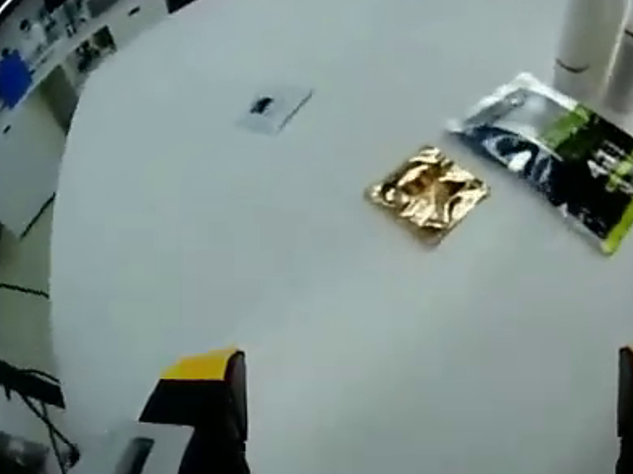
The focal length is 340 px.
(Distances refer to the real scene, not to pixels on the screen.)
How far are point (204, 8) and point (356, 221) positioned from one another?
0.758m

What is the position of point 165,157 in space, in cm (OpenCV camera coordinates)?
(-16.9, -7.9, 33.8)

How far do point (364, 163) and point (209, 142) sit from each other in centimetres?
16.9

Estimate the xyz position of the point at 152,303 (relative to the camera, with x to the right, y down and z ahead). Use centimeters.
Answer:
(-13.3, 5.3, 24.5)

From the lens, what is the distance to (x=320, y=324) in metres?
0.197

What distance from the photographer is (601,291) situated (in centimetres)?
14.5

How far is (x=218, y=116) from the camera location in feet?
1.133

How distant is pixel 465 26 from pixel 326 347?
377mm

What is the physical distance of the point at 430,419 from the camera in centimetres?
15.1

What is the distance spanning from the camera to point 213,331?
217mm

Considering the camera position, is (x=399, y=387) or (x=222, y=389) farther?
(x=399, y=387)

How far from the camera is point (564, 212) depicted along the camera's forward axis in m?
0.176

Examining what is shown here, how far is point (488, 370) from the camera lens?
152 mm

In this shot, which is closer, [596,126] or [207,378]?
[207,378]

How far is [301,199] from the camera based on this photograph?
249 millimetres

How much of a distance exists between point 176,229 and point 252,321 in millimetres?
116

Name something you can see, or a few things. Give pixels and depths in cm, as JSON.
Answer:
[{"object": "white round table", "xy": [276, 295], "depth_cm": 21.6}, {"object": "small grey card", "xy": [272, 108], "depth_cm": 32.1}, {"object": "gold foil packet", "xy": [428, 192], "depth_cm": 21.7}]

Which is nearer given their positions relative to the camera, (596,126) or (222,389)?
(222,389)
